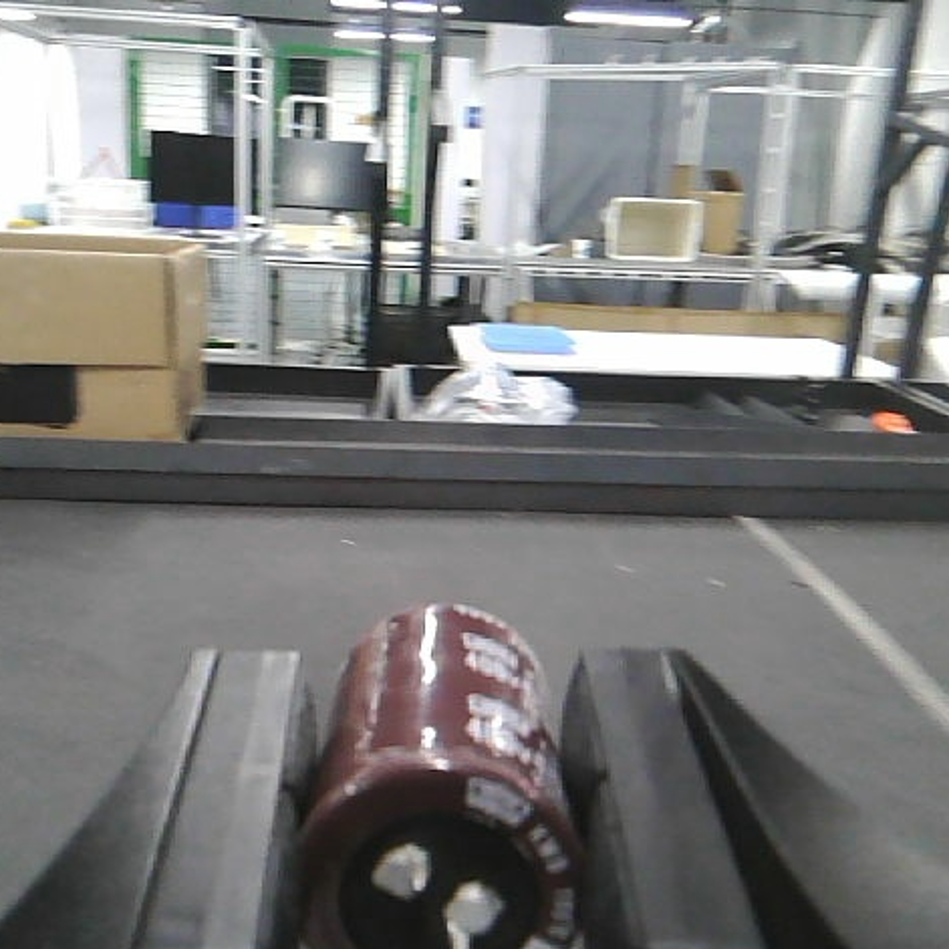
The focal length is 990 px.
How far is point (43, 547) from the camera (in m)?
1.00
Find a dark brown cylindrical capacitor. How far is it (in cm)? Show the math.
Position in the image: (438, 786)
Opposite edges: (313, 785), (561, 785)
Span in the image = 561 - 313 = 248 px
Physical span ≈ 2.5 cm
Depth = focal length × physical span / span in the image = 990 × 2.5 / 248 = 10.0 cm
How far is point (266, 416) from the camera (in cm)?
131.0
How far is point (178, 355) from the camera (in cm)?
111.9
